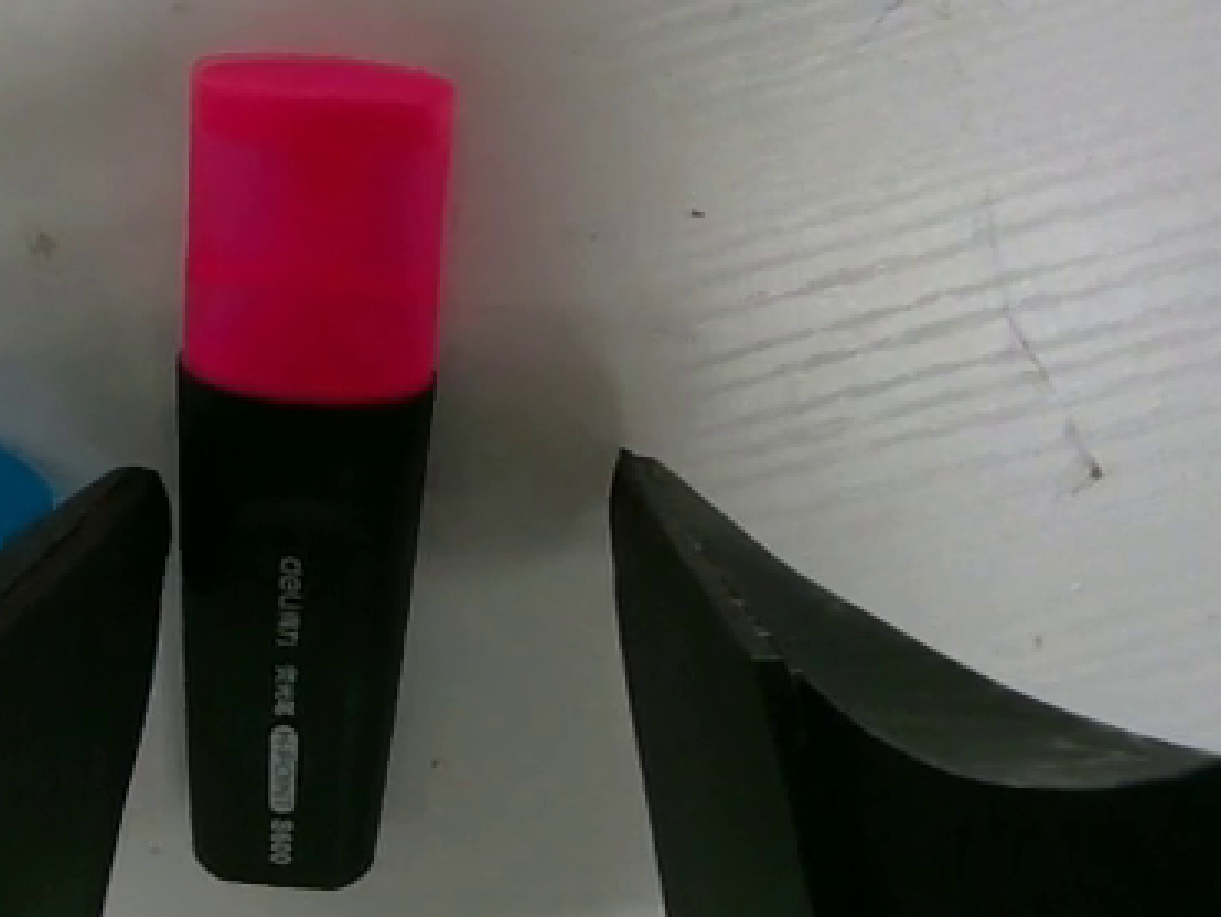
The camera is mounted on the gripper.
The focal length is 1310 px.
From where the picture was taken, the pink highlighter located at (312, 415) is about 130 mm away.
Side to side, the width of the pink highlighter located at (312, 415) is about 26 mm.
